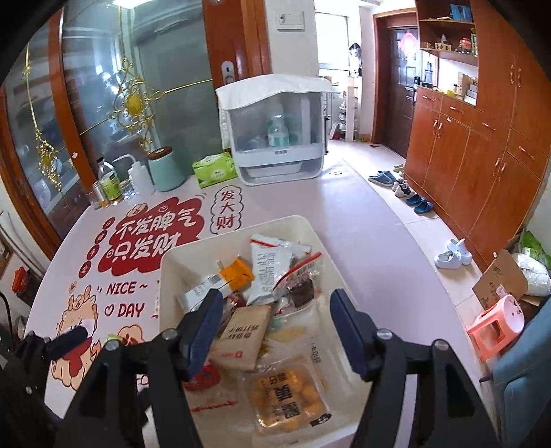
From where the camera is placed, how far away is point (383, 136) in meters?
2.691

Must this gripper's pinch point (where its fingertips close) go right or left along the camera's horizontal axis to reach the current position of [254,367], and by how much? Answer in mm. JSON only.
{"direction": "left", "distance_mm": 25}

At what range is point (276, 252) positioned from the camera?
1.047ft

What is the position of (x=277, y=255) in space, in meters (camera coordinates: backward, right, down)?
(-0.316, 0.002, 0.028)

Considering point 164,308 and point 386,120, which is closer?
point 164,308

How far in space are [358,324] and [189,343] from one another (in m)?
0.071

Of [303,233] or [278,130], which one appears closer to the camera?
[303,233]

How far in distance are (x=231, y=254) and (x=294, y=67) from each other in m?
0.603

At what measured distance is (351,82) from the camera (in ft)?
7.471

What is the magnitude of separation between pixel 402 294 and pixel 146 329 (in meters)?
0.462

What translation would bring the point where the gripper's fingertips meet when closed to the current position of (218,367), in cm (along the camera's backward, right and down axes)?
(-7.6, -6.8, 11.6)

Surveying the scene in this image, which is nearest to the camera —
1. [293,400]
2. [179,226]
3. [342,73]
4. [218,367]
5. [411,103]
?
[293,400]

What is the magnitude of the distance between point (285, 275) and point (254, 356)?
0.399 ft

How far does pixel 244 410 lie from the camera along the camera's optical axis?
0.555 ft

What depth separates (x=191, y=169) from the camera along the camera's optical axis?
0.718 meters

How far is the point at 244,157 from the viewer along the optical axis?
517 millimetres

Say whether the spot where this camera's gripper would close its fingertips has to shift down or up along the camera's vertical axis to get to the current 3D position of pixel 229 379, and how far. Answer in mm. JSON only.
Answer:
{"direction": "down", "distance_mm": 123}

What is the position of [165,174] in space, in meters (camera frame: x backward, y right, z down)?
(-0.604, -0.366, -0.206)

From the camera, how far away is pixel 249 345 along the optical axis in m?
0.229

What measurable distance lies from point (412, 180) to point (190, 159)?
2.033 meters

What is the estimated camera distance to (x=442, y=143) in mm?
1233

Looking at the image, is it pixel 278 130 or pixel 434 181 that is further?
pixel 434 181

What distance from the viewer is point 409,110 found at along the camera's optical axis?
6.436 ft

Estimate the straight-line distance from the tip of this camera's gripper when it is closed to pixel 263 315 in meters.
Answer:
0.167

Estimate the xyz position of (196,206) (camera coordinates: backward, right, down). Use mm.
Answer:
(-554, -221, -84)

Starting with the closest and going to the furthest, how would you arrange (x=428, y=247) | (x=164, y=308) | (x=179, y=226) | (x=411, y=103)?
(x=164, y=308) → (x=179, y=226) → (x=428, y=247) → (x=411, y=103)
